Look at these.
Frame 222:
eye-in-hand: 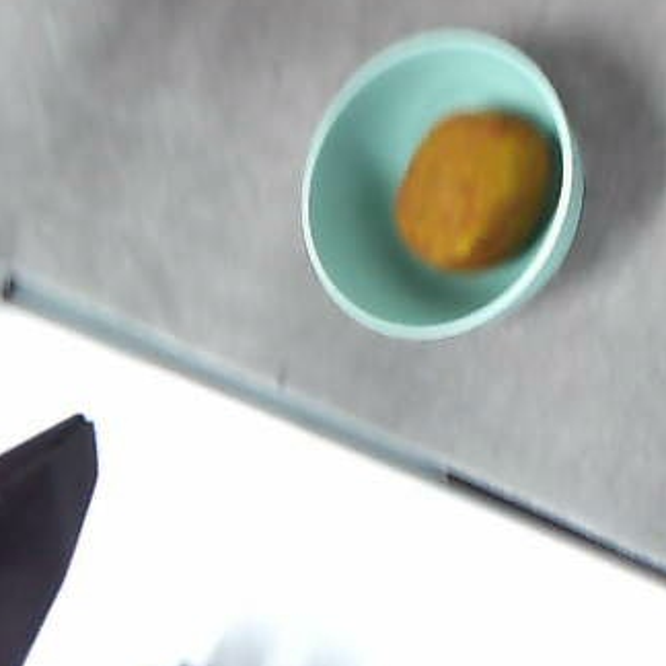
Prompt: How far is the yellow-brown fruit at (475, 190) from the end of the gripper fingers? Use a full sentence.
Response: The yellow-brown fruit at (475, 190) is located 23.9cm from the end effector's fingertips.

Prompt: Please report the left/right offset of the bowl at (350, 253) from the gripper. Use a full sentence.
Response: The side offset from the fingertips to the bowl at (350, 253) works out to 3.7cm left.

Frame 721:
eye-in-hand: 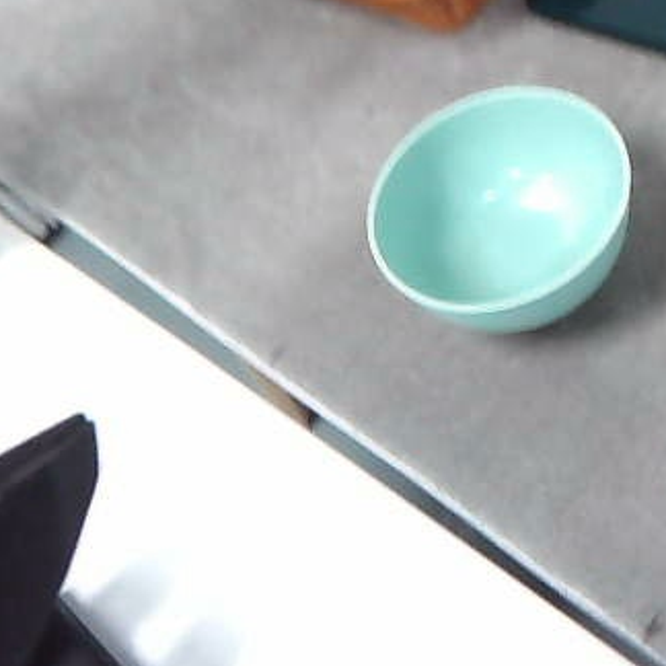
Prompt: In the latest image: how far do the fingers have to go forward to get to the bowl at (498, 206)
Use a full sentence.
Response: The remaining forward travel before the fingers are even with the bowl at (498, 206) is 32.6cm.

